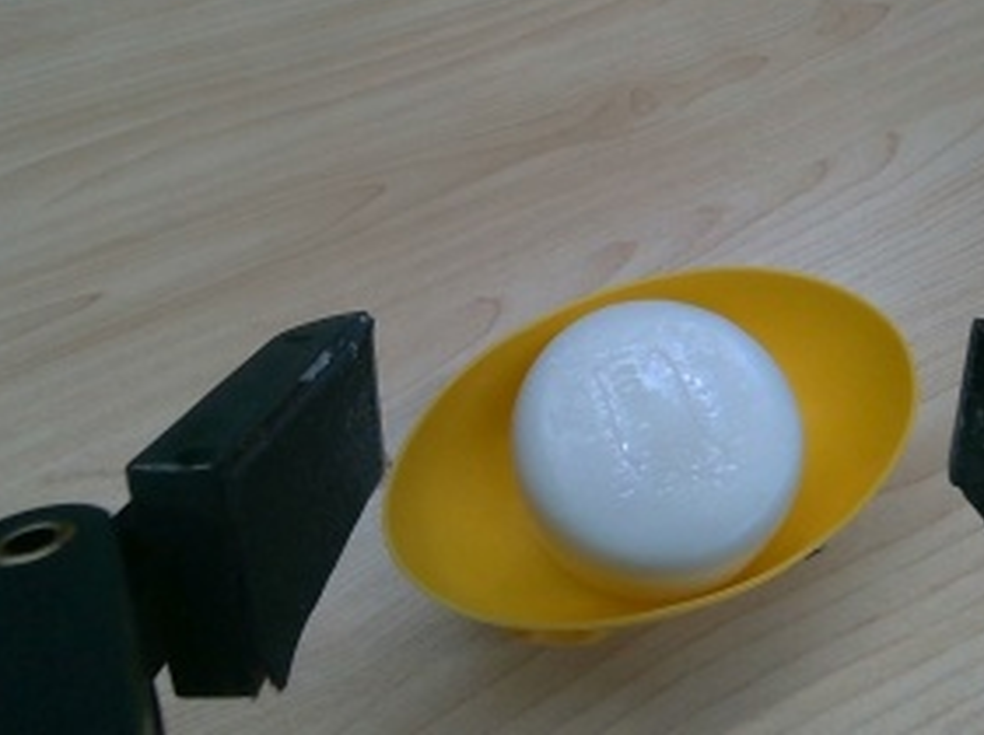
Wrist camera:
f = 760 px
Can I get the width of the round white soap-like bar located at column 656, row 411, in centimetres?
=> 6.0
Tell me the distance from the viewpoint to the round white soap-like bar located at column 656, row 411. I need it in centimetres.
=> 16.4
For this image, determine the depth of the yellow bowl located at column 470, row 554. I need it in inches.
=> 6.8
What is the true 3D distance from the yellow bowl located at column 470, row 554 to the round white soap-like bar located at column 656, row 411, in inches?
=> 2.1
